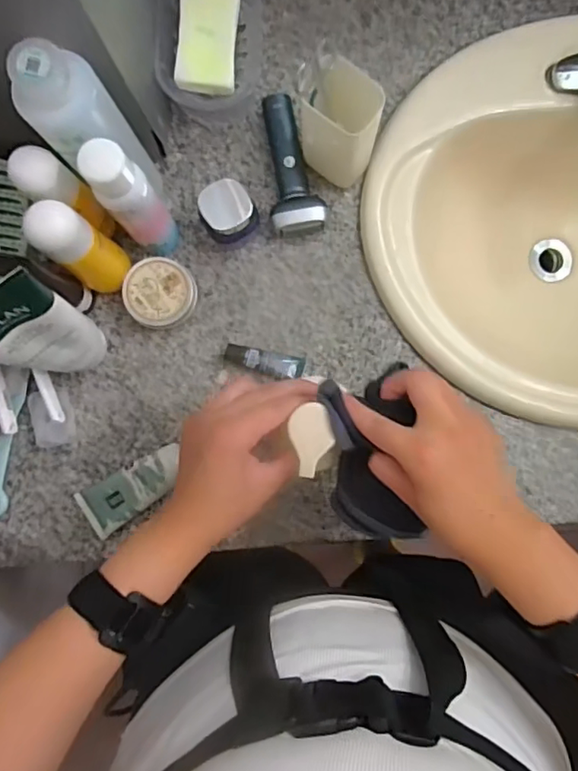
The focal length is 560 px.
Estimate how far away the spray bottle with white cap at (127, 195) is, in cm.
51.8
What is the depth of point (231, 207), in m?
0.544
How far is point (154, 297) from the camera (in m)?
0.553
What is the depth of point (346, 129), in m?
0.522
